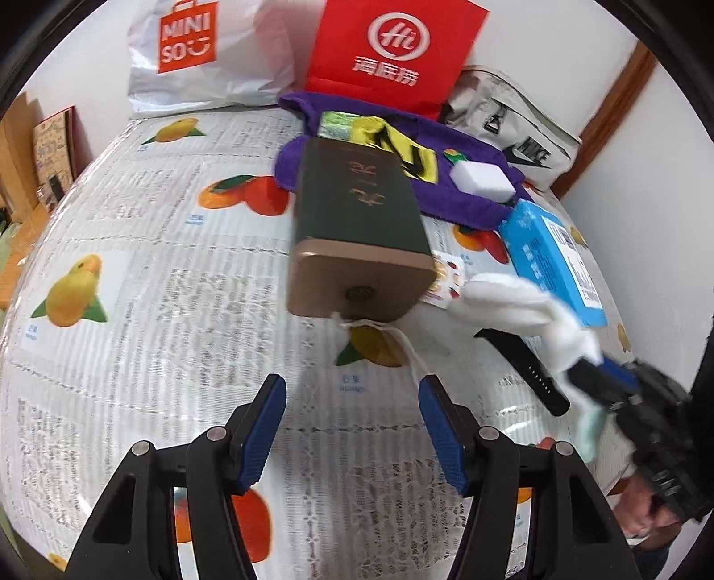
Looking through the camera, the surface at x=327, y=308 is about 7 in away.
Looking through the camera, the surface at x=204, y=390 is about 5 in away.
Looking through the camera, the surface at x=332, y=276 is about 5 in away.
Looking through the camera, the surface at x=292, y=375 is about 6 in away.
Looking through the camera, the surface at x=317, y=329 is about 7 in away.
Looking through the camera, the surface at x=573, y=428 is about 8 in away.
